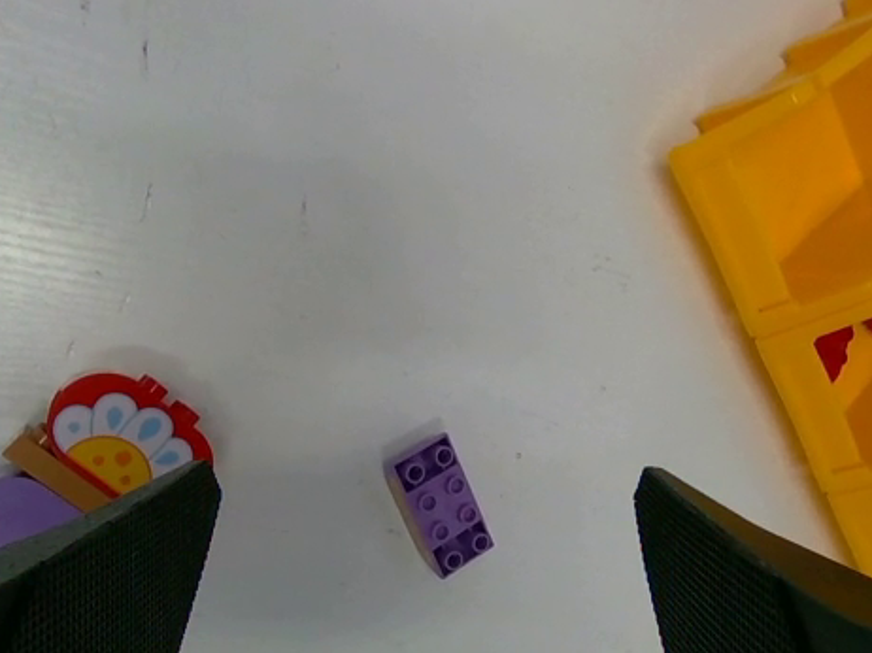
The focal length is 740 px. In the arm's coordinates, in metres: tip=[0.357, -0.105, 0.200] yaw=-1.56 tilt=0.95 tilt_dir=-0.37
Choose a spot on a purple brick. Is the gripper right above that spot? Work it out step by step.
Purple brick: at (442, 504)
Spot straight below the gripper: (235, 419)
Error right in the image ≈ 0.093 m
Error up in the image ≈ -0.040 m
Image right, in the arm's axes = (cos(yaw), sin(yaw)) = (cos(-1.56), sin(-1.56)) = (0.011, -1.000)
Image up, in the arm's axes = (-sin(yaw), cos(yaw)) = (1.000, 0.011)
Move = error right · image right + error up · image up = 0.093 · (0.011, -1.000) + (-0.040) · (1.000, 0.011) = (-0.039, -0.093) m
Target = tip + move = (0.357, -0.105) + (-0.039, -0.093) = (0.318, -0.198) m
Distance to move = √((-0.039)² + (-0.093)²) = 0.101 m
Lined up (within 0.02 m)? 0.101 ≥ 0.02, so no
